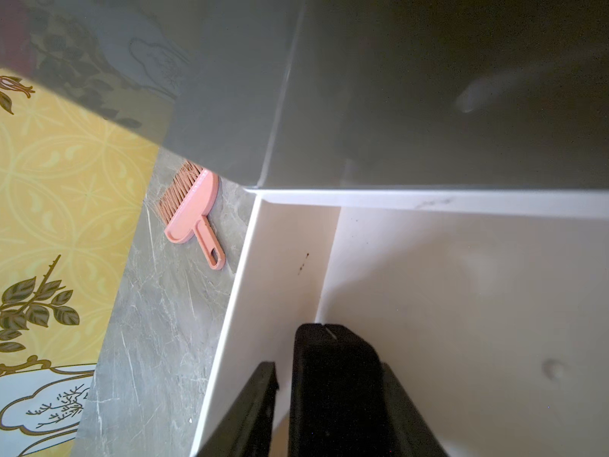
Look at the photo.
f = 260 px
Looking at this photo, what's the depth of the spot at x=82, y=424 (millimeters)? The spot at x=82, y=424 sits about 420 millimeters away.
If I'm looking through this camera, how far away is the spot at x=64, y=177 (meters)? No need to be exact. I'd say 0.46 meters.
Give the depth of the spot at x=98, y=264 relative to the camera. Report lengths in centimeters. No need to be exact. The spot at x=98, y=264 sits about 50 centimeters away.
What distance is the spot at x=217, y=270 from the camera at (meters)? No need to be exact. The spot at x=217, y=270 sits about 0.31 meters away.
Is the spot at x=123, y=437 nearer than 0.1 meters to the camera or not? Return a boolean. False
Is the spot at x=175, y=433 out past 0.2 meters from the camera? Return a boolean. True
